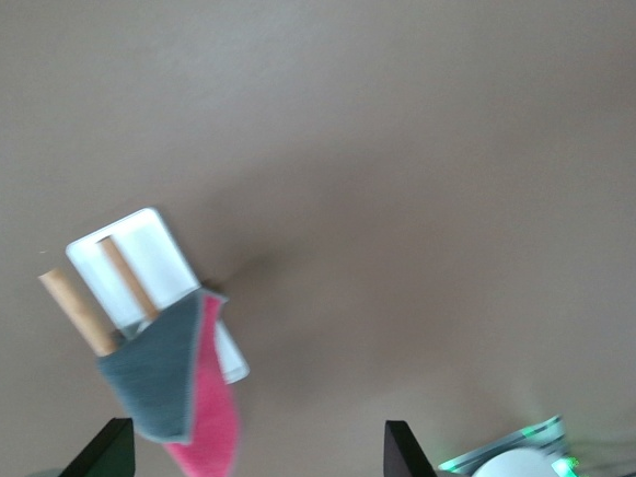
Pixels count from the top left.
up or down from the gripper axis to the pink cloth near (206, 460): down
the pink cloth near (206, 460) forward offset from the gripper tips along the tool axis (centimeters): 22.8
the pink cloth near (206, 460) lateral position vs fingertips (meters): 0.069 left
